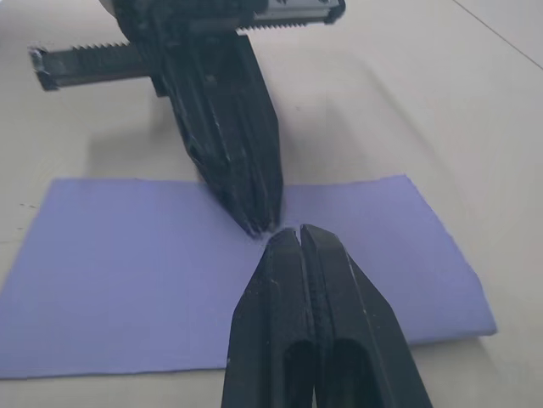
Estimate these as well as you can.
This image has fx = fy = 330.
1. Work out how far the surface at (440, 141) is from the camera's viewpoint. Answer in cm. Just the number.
17.3
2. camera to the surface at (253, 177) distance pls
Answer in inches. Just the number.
4.5
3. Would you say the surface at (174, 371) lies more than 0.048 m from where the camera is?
yes
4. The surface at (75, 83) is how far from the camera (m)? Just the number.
0.124
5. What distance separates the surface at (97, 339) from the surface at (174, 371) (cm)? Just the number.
2.4
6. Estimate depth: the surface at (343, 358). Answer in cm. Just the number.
5.8
